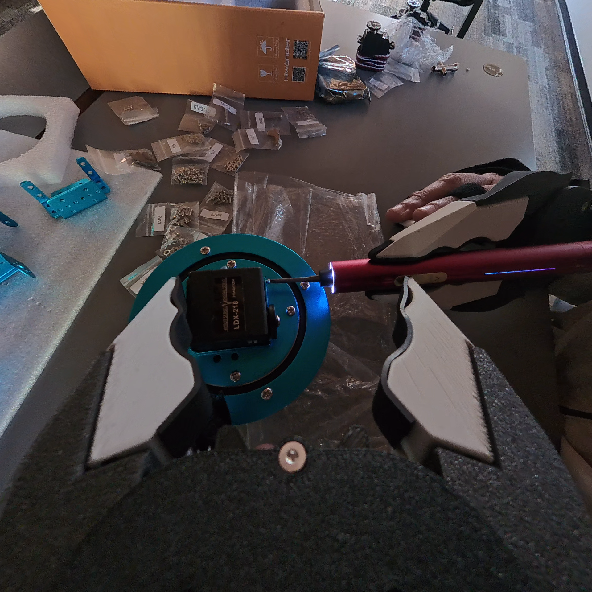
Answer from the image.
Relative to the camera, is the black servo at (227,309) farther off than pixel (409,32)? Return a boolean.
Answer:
False
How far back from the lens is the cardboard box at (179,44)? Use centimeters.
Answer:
About 28.0 centimeters.
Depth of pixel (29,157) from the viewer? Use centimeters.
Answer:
About 24.3 centimeters.
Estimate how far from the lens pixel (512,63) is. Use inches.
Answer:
About 17.4 inches.
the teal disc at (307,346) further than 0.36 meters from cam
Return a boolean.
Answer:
False
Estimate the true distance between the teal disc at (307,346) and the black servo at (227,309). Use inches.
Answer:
About 2.0 inches.
